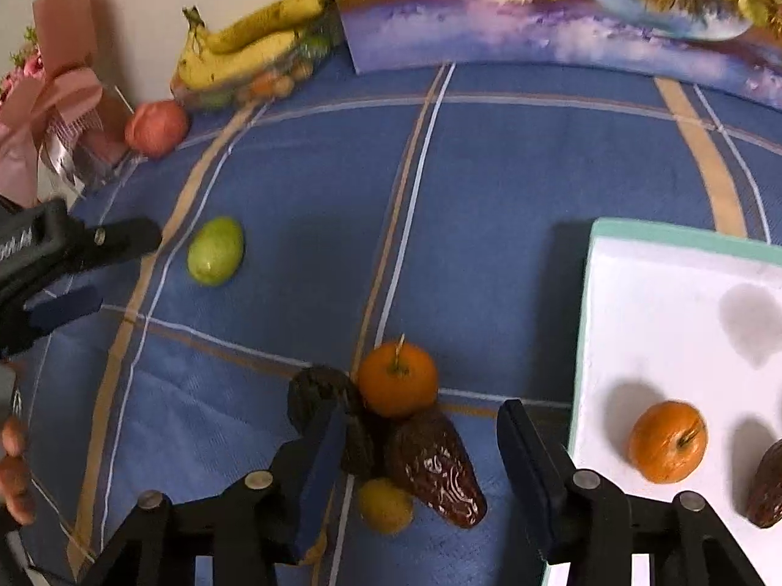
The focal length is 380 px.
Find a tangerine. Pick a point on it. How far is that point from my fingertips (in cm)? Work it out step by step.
Where the fingertips would meet: at (421, 415), depth ~ 12.9 cm
Tangerine: at (397, 377), depth ~ 15.4 cm
Ahead = object depth - fingertip depth = 15.4 - 12.9 = 2.5 cm
Right of the fingertips ~ -1.0 cm
Down from the fingertips ~ -0.9 cm
Straight-line distance = sqrt(ahead**2 + right**2 + down**2) = sqrt(2.5**2 + (-1.0)**2 + (-0.9)**2) = 2.8 cm
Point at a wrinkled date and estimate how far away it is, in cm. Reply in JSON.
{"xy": [437, 467], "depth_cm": 13.8}
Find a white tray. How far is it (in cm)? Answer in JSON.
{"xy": [725, 283], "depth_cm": 15.8}
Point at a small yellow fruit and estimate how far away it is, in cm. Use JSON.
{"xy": [384, 505], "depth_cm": 13.8}
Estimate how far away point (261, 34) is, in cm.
29.4
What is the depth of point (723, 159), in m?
0.185
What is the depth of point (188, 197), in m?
0.297
